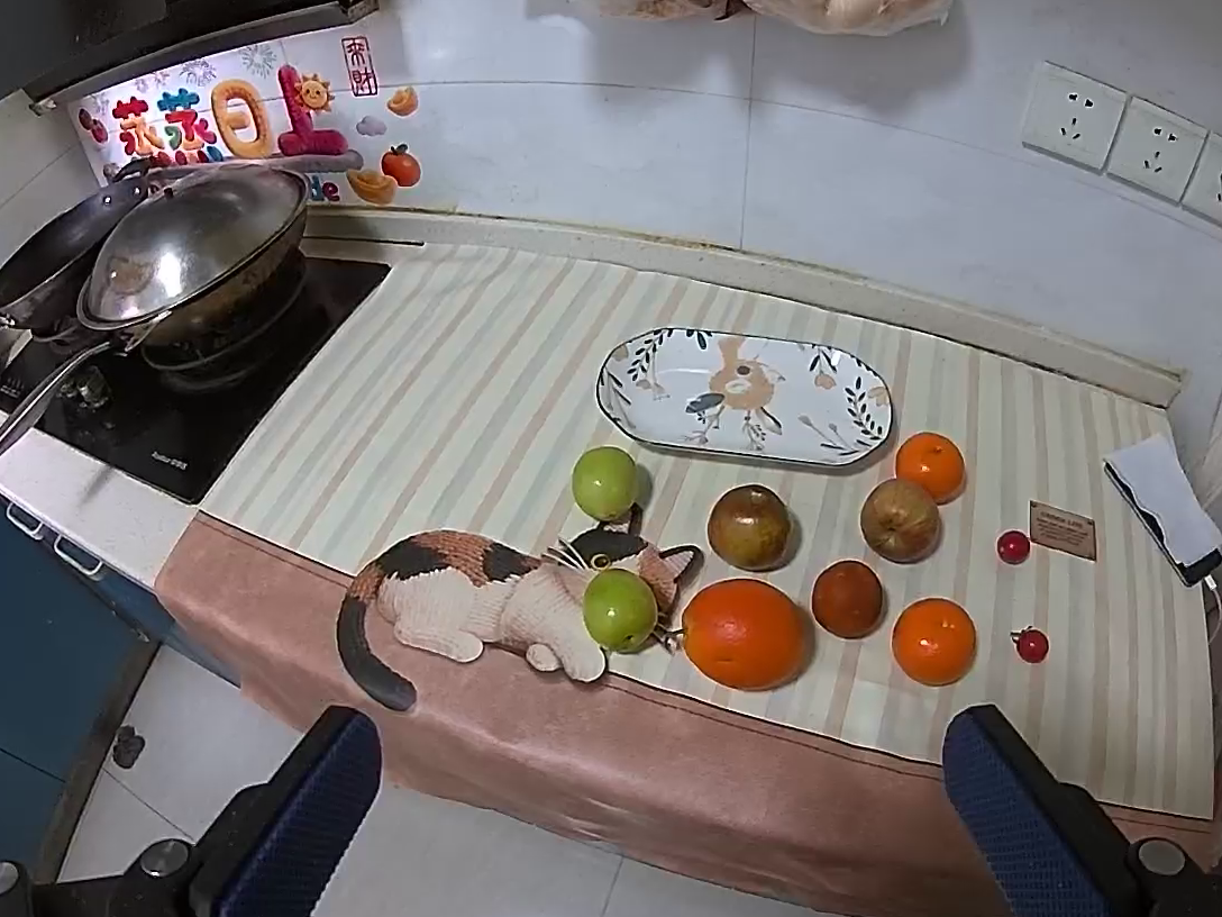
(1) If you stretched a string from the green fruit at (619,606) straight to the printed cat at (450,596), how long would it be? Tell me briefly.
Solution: About 15 cm, straight-line.
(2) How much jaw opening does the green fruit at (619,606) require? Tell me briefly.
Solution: Maybe 5 cm.
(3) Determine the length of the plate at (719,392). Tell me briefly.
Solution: Probably 28 cm.
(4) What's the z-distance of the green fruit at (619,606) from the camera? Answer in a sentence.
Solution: The camera is 49 cm from the green fruit at (619,606).
